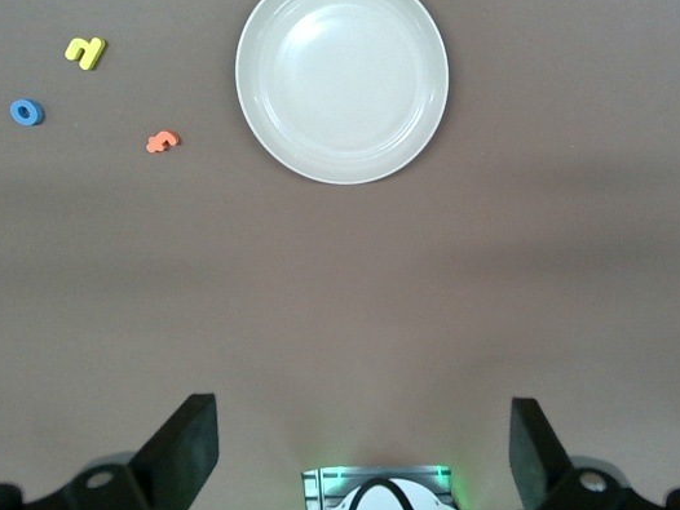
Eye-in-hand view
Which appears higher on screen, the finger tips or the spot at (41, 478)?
the finger tips
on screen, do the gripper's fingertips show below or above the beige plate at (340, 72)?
below
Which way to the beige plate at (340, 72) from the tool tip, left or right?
left
